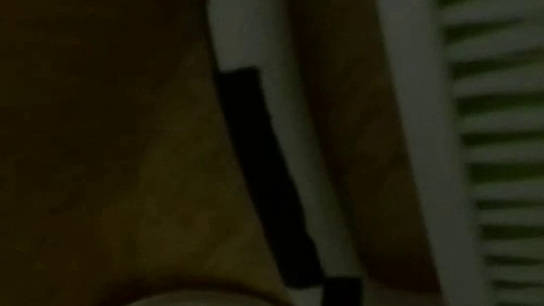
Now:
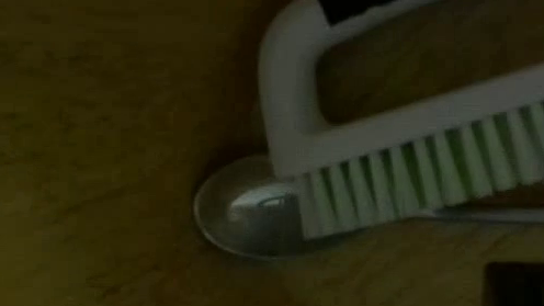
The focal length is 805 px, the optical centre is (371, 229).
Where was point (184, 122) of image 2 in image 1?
[27, 205]
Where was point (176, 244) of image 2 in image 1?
out of view
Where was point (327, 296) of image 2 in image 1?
out of view
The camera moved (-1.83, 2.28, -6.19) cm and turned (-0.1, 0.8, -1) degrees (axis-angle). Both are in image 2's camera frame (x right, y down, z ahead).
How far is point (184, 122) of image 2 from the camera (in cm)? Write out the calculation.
Match in image 1: (27, 205)
Lens distortion: small
Without the rotation = (27, 205) rotated by (0.1, -0.8, 1) degrees = (14, 197)
Parallax in x = 14 - 184 = -170 px
Pixels from centre = 14 - 371 = -357 px
Depth = (focal length * move right - pixels from centre * move ahead) / parallax = (805 * (-1.83) - (-357) * (-6.19)) / (-170) = (-1473.15 - 2209.83) / (-170) = -3682.98 / (-170) = 21.7 cm
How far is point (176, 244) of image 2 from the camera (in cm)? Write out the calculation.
Match in image 1: out of view, so can't triangulate
Estimated depth ~ 22.8 cm
